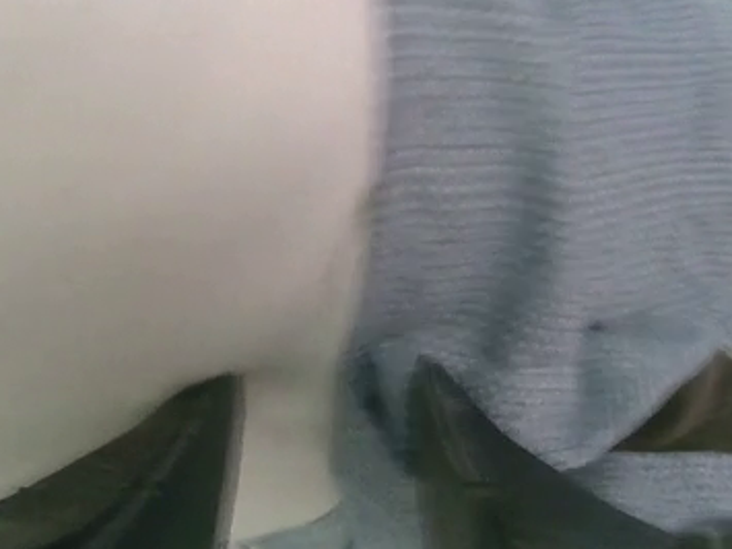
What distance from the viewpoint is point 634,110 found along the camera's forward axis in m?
0.18

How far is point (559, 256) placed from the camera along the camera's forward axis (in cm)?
16.3

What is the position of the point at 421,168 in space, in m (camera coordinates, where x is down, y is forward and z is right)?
(-0.019, 0.147, 0.010)

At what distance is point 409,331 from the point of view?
0.16 metres

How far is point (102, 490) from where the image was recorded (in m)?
0.09

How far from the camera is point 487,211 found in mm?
156

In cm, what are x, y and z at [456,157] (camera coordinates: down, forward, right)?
(-2.2, 15.1, 1.7)

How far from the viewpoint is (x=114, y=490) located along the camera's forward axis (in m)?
0.09

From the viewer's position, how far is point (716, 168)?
0.20 m

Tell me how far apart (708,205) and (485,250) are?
0.08 m

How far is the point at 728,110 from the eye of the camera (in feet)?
0.68

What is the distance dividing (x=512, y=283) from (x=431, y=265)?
2.0 cm

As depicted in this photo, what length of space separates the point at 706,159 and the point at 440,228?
0.283 feet

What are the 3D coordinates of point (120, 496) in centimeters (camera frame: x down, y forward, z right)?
(2.5, 8.9, -2.7)

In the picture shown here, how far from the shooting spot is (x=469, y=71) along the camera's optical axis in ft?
0.49
